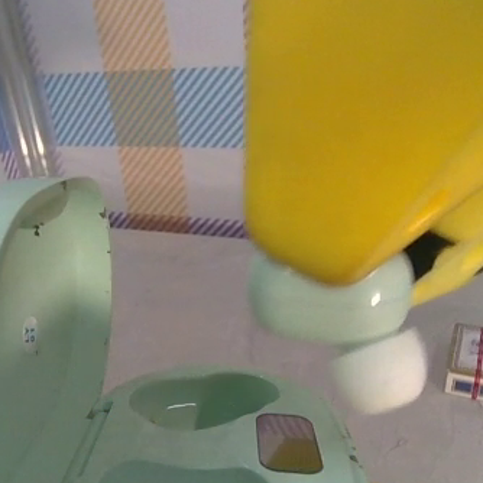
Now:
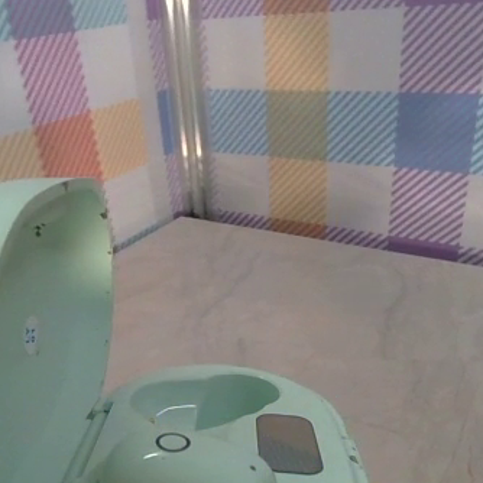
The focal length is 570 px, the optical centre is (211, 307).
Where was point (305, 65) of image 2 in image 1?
[144, 42]
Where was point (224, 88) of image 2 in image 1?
[60, 73]
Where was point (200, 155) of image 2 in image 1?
[42, 150]
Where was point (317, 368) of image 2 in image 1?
hidden
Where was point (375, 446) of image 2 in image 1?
hidden
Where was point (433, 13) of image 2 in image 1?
out of view
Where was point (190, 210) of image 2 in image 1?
hidden
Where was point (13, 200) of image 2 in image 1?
on the gripper
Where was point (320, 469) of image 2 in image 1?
on the gripper
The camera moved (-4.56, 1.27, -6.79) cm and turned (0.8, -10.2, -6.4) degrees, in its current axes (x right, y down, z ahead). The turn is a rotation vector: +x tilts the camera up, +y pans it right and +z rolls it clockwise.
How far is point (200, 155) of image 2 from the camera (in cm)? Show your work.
In image 1: (42, 150)
Lens distortion: small
Without the rotation = (42, 150) rotated by (-0.8, 10.2, 6.4) degrees = (165, 152)
Parallax in x = 165 − 200 = -35 px
Pixels from centre = 165 − 211 = -46 px
Depth = (focal length × move right − pixels from centre × move ahead) ÷ parallax = (570 × (-4.56) − (-46) × (-6.79)) ÷ (-35) = (-2599.2 − 312.34) ÷ (-35) = -2911.54 ÷ (-35) = 83.2 cm
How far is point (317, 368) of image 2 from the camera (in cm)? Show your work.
In image 1: hidden, so can't triangulate
Depth ≈ 47.1 cm
